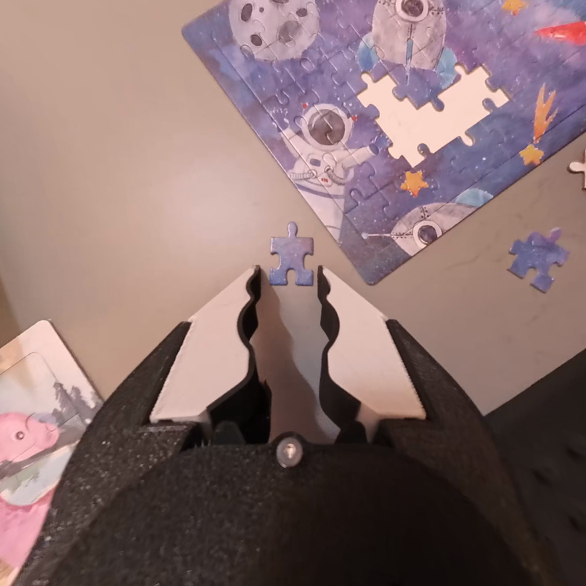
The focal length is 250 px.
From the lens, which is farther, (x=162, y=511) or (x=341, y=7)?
(x=341, y=7)

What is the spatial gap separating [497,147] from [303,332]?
0.574 ft

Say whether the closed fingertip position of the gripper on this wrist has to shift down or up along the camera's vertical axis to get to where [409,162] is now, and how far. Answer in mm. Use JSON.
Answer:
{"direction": "up", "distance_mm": 71}

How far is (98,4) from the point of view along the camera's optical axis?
16.8cm

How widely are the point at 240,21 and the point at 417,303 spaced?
0.22 metres

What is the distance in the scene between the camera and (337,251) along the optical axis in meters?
0.16

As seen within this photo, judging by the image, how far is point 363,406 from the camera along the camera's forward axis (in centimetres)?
6.5

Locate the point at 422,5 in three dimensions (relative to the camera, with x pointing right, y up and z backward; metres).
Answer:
(0.088, 0.196, -0.168)

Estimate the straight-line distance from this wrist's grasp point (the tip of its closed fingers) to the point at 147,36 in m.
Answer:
0.19

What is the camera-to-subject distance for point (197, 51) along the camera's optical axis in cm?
16.6

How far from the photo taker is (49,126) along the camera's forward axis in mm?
162

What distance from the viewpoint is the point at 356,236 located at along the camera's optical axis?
15.7cm

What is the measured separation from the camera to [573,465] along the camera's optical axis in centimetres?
12.6

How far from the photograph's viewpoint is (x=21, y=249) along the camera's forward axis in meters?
0.15

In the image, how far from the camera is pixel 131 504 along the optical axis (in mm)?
44

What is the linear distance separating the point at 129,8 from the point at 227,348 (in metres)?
0.25

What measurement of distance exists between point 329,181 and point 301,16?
0.385 ft

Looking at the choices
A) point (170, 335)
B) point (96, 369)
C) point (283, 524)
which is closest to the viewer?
point (283, 524)

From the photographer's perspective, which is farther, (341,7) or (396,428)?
(341,7)

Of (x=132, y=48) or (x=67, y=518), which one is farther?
(x=132, y=48)

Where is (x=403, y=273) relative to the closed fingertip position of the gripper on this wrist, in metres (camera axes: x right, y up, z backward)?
(0.071, -0.002, -0.004)

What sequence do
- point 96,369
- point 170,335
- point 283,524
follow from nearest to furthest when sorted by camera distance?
point 283,524 → point 170,335 → point 96,369

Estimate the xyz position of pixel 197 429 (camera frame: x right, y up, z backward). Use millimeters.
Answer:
(-24, -34, -60)

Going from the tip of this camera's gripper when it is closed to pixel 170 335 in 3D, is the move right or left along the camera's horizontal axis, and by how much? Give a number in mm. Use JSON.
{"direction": "left", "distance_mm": 43}

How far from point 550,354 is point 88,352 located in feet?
0.93

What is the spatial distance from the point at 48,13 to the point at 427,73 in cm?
26.0

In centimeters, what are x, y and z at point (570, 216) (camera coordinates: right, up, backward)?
(17.9, 4.9, -15.8)
